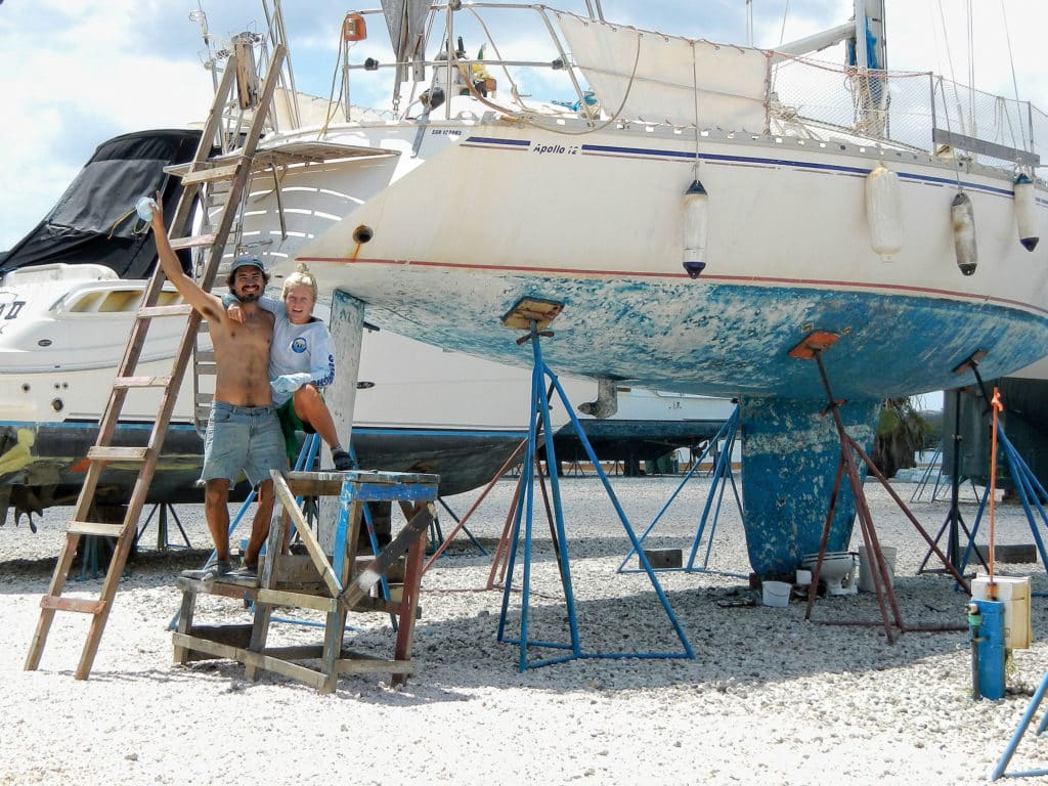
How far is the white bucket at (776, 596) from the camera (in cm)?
833.6
